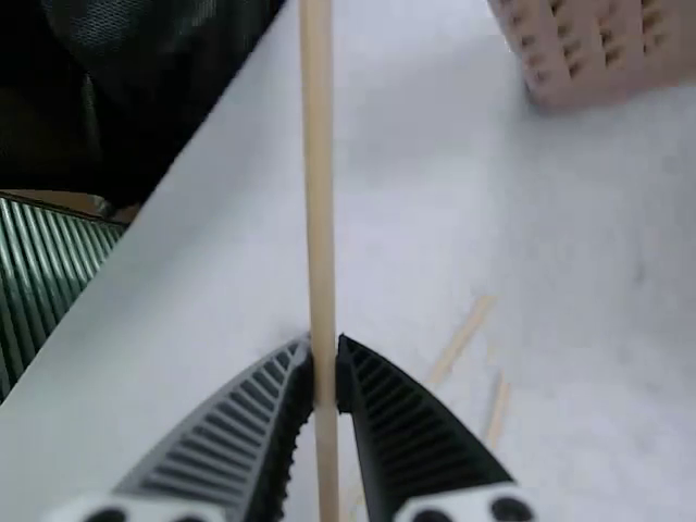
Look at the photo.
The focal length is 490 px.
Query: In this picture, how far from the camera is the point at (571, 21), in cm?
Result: 20.9 cm
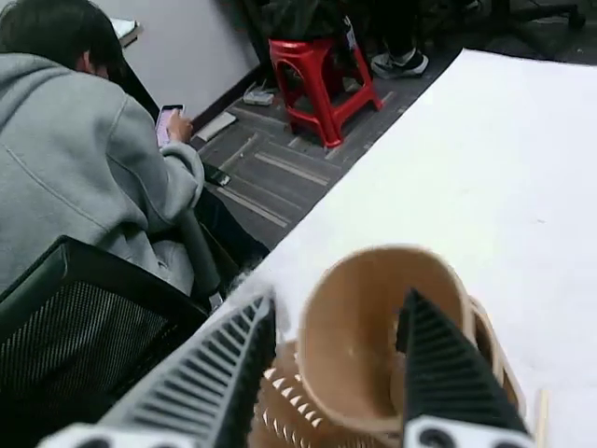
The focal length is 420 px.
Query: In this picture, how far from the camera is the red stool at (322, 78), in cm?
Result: 171.3 cm
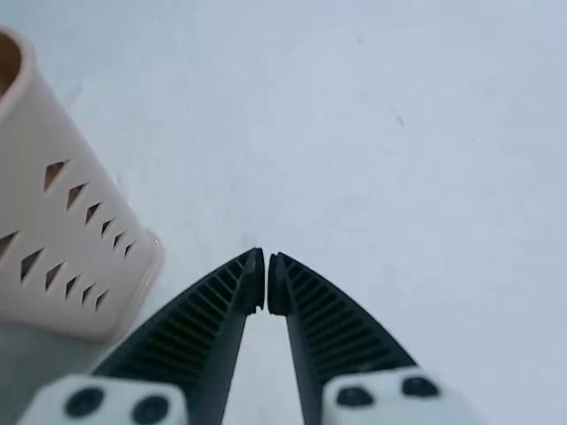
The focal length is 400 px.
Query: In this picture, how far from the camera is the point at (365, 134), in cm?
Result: 29.8 cm
